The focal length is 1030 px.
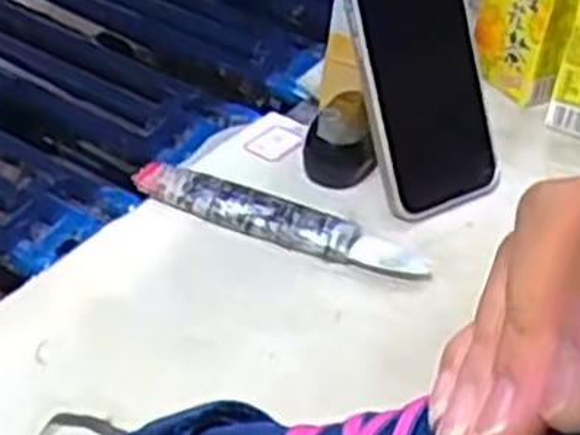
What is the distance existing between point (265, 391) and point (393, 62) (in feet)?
0.663

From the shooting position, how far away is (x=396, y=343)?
1.645ft

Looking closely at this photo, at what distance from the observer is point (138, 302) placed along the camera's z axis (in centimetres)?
51.3

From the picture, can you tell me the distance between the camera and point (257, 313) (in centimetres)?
50.9

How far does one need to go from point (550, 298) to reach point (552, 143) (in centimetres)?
46.9

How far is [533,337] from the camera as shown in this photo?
0.213 meters

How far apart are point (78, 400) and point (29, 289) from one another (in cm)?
8.1

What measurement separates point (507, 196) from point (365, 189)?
0.084 m

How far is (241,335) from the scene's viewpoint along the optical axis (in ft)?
1.629

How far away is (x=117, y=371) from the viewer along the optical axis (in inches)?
18.63

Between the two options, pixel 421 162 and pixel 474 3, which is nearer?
pixel 421 162

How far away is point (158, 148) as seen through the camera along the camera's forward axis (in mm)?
746

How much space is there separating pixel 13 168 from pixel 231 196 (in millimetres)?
203

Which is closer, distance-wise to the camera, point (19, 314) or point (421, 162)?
point (19, 314)

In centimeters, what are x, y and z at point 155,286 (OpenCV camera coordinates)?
(-6.7, 3.5, 52.1)

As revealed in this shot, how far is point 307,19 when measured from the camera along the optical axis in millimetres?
944

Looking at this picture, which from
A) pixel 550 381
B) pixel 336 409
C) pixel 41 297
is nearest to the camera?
pixel 550 381

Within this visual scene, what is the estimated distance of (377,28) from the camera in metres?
0.559

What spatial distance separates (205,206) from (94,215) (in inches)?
5.05

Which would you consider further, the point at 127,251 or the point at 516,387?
the point at 127,251

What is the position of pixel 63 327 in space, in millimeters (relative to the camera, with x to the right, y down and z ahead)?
(-107, 52, 491)

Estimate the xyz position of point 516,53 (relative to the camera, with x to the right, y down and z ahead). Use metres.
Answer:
(0.150, -0.109, 0.679)

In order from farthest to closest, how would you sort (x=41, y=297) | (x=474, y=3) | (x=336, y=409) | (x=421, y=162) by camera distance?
(x=474, y=3) → (x=421, y=162) → (x=41, y=297) → (x=336, y=409)
